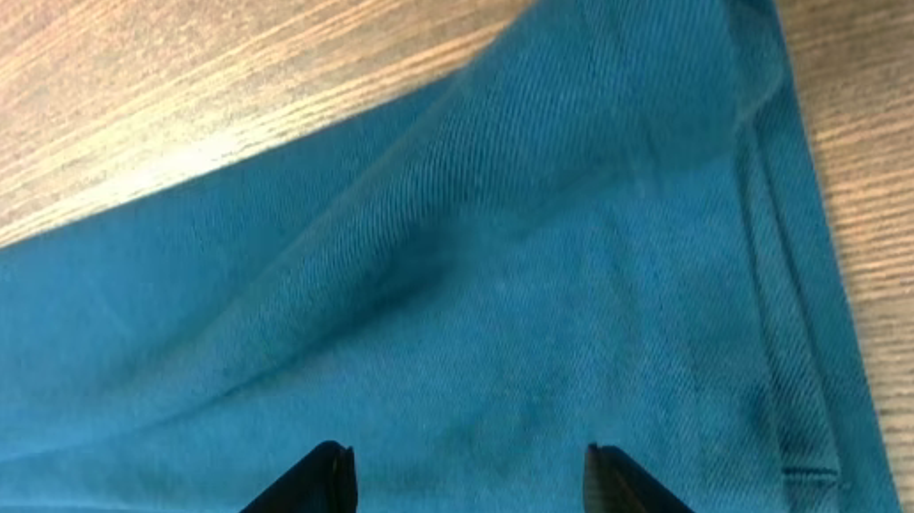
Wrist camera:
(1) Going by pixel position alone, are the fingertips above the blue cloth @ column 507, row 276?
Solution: no
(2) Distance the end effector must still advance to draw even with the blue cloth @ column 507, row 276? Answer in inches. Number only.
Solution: 3.0
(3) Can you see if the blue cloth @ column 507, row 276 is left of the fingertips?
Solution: no
